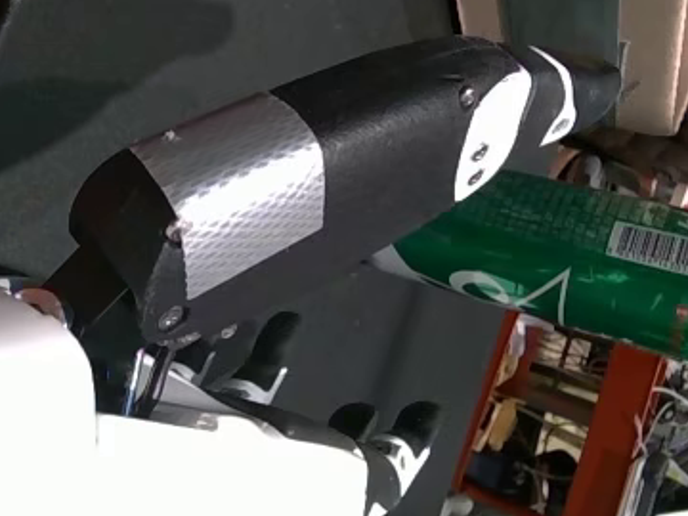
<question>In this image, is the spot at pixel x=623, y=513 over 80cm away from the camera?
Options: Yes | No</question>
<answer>Yes</answer>
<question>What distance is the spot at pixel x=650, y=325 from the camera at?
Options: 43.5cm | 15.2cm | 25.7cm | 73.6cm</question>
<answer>25.7cm</answer>
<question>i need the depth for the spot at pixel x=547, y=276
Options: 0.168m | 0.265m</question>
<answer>0.265m</answer>
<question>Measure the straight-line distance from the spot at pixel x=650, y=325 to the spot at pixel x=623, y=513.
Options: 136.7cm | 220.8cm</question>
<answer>136.7cm</answer>
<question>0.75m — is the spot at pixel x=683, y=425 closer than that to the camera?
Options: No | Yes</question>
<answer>No</answer>
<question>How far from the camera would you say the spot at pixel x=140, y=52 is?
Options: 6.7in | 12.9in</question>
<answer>6.7in</answer>
